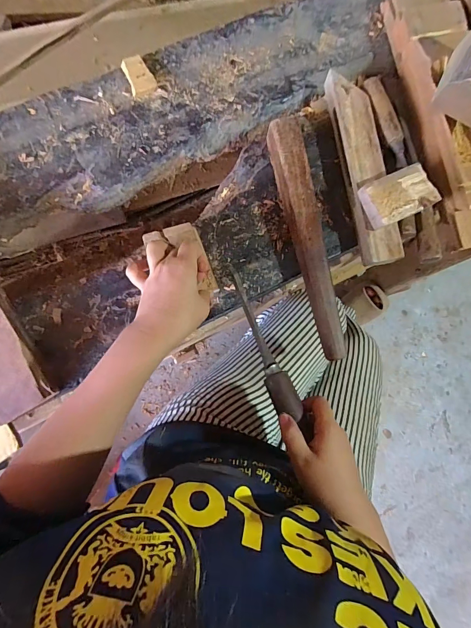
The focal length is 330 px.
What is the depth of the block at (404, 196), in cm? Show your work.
Opposite edges: (363, 211), (430, 182)
Actual span ≈ 9.8 cm
Span in the image = √((430 - 363)² + (211 - 182)²) = 73 px
Depth = focal length · actual span / span in the image = 330 · 9.8 / 73 = 44.3 cm
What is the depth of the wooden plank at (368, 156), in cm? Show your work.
Opposite edges: (338, 73), (381, 265)
Actual span ≈ 28.4 cm
Span in the image = √((381 - 338)² + (265 - 73)²) = 197 px
Depth = focal length · actual span / span in the image = 330 · 28.4 / 197 = 47.6 cm
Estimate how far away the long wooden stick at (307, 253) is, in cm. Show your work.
Opposite edges: (280, 118), (332, 360)
Actual span ≈ 34.0 cm
Span in the image = √((332 - 280)² + (360 - 118)²) = 248 px
Depth = focal length · actual span / span in the image = 330 · 34.0 / 248 = 45.2 cm
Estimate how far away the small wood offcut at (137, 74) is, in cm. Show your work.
Opposite edges: (131, 57), (147, 96)
Actual span ≈ 6.1 cm
Span in the image = √((147 - 131)² + (96 - 57)²) = 42 px
Depth = focal length · actual span / span in the image = 330 · 6.1 / 42 = 47.9 cm
